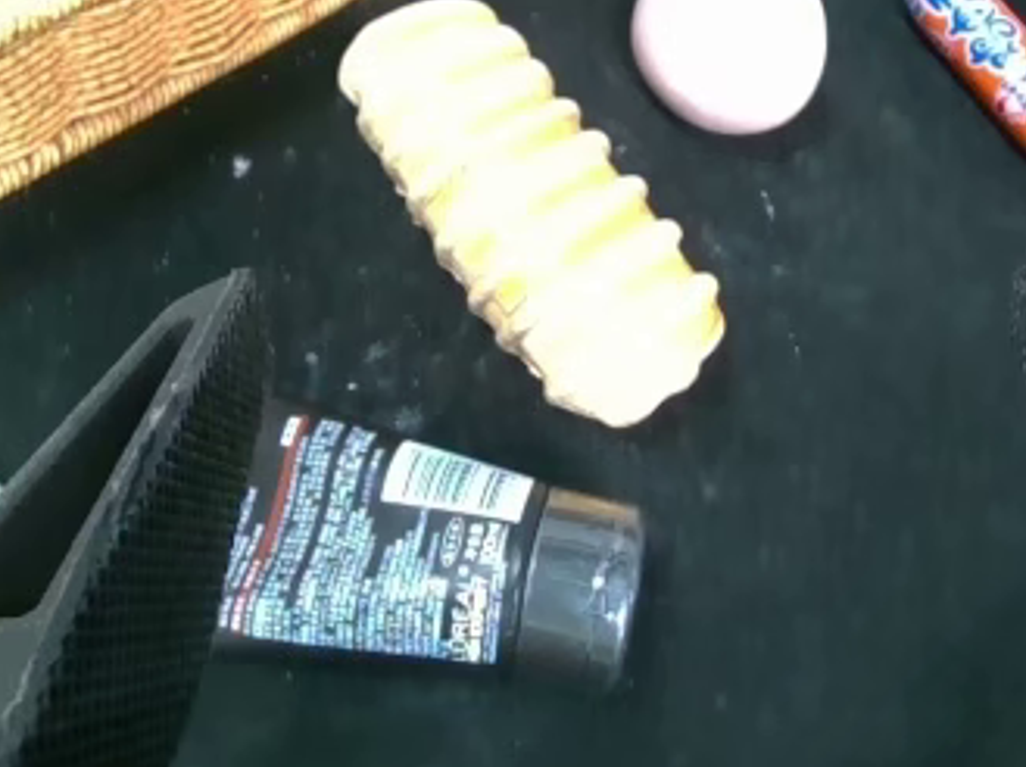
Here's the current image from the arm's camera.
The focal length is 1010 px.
width across the ridged bread roll = 61 mm
the ridged bread roll size along longest axis = 143 mm
the ridged bread roll observed depth = 286 mm
